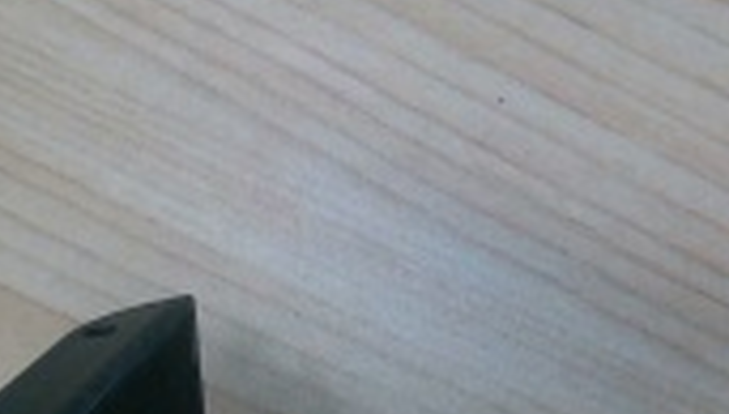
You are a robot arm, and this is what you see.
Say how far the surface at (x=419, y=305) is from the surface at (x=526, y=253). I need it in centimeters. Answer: 1.5
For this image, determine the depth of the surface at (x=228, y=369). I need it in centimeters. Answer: 11.1
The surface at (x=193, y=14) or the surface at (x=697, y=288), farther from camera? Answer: surface at (x=193, y=14)
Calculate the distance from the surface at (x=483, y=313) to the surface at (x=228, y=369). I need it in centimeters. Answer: 3.1
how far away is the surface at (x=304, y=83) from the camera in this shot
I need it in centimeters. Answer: 13.5
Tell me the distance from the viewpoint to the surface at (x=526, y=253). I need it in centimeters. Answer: 11.5
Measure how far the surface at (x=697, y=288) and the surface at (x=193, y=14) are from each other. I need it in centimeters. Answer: 8.3
